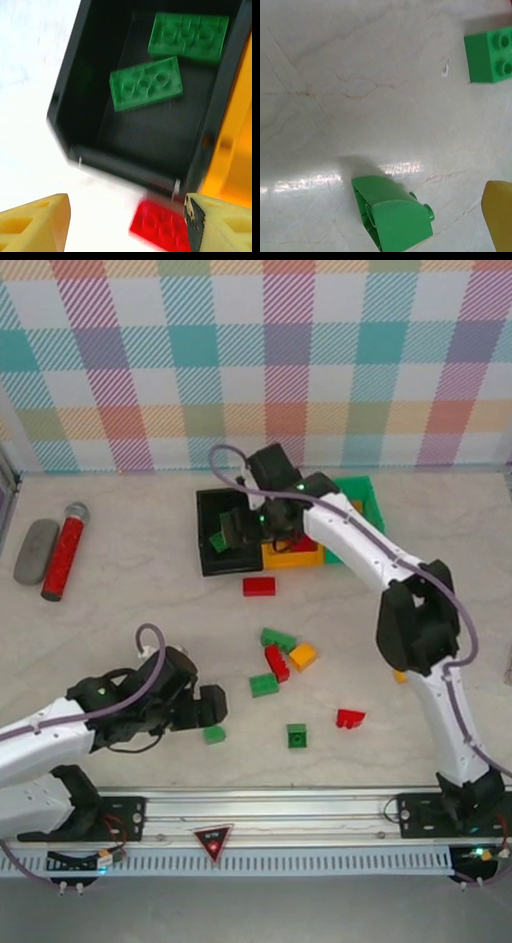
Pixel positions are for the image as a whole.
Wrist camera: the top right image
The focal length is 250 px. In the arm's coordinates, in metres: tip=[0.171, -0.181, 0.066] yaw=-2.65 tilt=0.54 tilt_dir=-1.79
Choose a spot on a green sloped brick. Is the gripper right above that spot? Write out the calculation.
Green sloped brick: at (393, 218)
Where the gripper would land: (327, 158)
Offset right in the image ≈ 0.024 m
Offset up in the image ≈ -0.024 m
Image right, in the arm's axes = (cos(yaw), sin(yaw)) = (cos(-2.65), sin(-2.65)) = (-0.882, -0.472)
Image up, in the arm's axes = (-sin(yaw), cos(yaw)) = (0.472, -0.882)
Move = offset right * image right + offset up * image up = 0.024 * (-0.882, -0.472) + (-0.024) * (0.472, -0.882) = (-0.032, 0.010) m
Target = tip + move = (0.171, -0.181) + (-0.032, 0.010) = (0.139, -0.171) m
Distance to move = sqrt((-0.032)^2 + 0.010^2) = 0.034 m
Lined up (within 0.02 m)? 0.034 >= 0.02, so no
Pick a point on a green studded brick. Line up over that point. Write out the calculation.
Green studded brick: at (507, 51)
Where the gripper would land: (327, 158)
Offset right in the image ≈ 0.106 m
Offset up in the image ≈ 0.061 m
Image right, in the arm's axes = (cos(yaw), sin(yaw)) = (cos(-2.65), sin(-2.65)) = (-0.882, -0.472)
Image up, in the arm's axes = (-sin(yaw), cos(yaw)) = (0.472, -0.882)
Move = offset right * image right + offset up * image up = 0.106 * (-0.882, -0.472) + 0.061 * (0.472, -0.882) = (-0.065, -0.104) m
Target = tip + move = (0.171, -0.181) + (-0.065, -0.104) = (0.106, -0.285) m
Distance to move = sqrt((-0.065)^2 + (-0.104)^2) = 0.123 m
Lined up before moving (within 0.02 m)? 0.123 >= 0.02, so no
